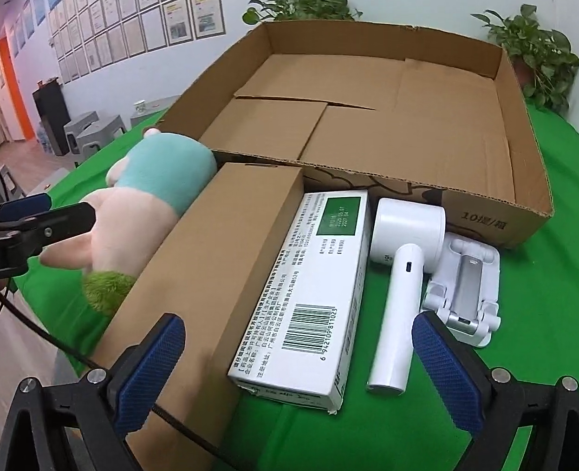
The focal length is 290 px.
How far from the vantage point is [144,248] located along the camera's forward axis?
0.683 feet

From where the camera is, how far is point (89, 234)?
0.185 meters

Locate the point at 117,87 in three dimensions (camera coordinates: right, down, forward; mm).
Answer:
(-1590, -1336, 2007)

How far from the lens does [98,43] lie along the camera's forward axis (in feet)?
5.674

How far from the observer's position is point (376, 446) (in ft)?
0.484

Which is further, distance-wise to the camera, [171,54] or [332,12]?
[171,54]

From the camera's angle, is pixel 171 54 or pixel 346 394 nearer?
pixel 346 394

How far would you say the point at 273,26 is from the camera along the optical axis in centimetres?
45.4

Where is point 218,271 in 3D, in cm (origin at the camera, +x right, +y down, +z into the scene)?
(-4.7, 2.4, 18.5)

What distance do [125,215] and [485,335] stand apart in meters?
0.298

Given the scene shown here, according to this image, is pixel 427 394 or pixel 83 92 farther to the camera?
pixel 83 92

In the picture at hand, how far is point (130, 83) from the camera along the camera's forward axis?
6.266 feet

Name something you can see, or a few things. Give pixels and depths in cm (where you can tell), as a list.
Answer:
- white folding stand (464, 281): 19.9 cm
- white medicine box (315, 295)
- white handheld fan (399, 281)
- pig (139, 207)
- black cable (65, 347)

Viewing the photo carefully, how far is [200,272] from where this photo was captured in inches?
7.34

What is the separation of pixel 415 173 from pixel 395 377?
0.705 ft

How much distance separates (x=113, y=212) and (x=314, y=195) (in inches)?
6.84

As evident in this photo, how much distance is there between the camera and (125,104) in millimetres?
2103

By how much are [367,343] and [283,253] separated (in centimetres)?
9.6
